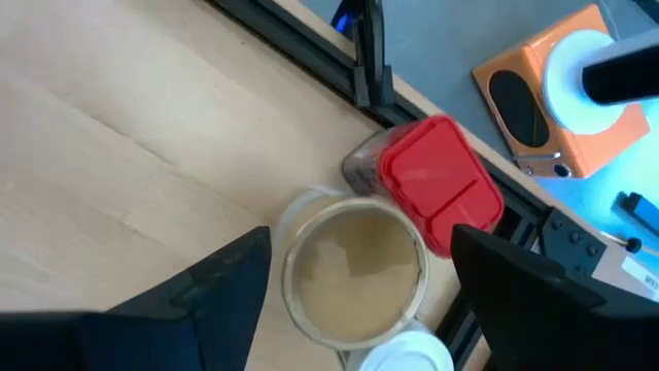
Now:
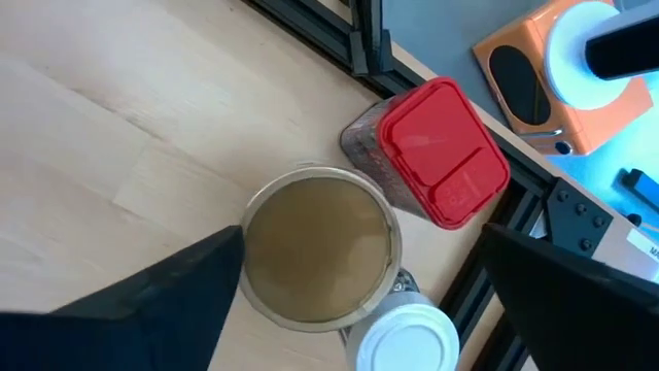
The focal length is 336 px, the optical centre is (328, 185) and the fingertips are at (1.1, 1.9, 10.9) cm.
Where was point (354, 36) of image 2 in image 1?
[358, 71]
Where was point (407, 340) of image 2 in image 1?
[404, 365]
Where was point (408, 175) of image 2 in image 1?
[407, 206]
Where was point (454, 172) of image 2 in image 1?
[450, 204]
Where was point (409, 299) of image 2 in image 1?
[406, 326]
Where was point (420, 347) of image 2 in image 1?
out of view
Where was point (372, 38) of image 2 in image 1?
[374, 73]
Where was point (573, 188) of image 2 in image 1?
[566, 217]
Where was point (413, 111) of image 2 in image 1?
[412, 146]
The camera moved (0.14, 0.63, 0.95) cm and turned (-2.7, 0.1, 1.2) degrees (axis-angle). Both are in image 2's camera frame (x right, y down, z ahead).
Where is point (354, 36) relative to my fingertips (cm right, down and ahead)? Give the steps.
Same point in image 1: (358, 71)
Lens distortion: small
Corrected for the turn = (358, 71) rotated by (2.7, -0.1, -1.2) degrees = (355, 52)
Parallax in y = 52 − 36 = 16 px
Pixels from centre = 52 − 185 = -133 px
Depth = (focal length × move down − pixels from centre × move ahead) / parallax = (336 × 0.63 − (-133) × 0.95) / 16 = (211.68 − (-126.35)) / 16 = 338.03 / 16 = 21.1 cm
Right of the camera = (x − centre x) × depth / focal length = (354 − 328) × 21.1 / 336 = 1.6 cm
Down from the camera = (y − centre y) × depth / focal length = (36 − 185) × 21.1 / 336 = -9.4 cm
From the fingertips = (right, down, depth) − fingertips = (1.6, -9.4, 21.1) − (1.1, 1.9, 10.9) = (0.5, -11.3, 10.2) cm
Would closing now pinch that exact spot? no
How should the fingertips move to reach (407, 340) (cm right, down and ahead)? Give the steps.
Same point in image 1: (404, 365)
Lens distortion: small
Corrected for the turn = (404, 365) rotated by (2.7, -0.1, -1.2) degrees = (405, 343)
Parallax in y = 343 − 340 = 3 px, too small to triangulate
Depth ≈ 13.2 cm
Right of the camera = (x − centre x) × depth / focal length = (407 − 328) × 13.2 / 336 = 3.1 cm
Down from the camera = (y − centre y) × depth / focal length = (340 − 185) × 13.2 / 336 = 6.1 cm
From the fingertips = (right, down, depth) − fingertips = (3.1, 6.1, 13.2) − (1.1, 1.9, 10.9) = (2.0, 4.2, 2.3) cm
Would closing now pinch that exact spot? no
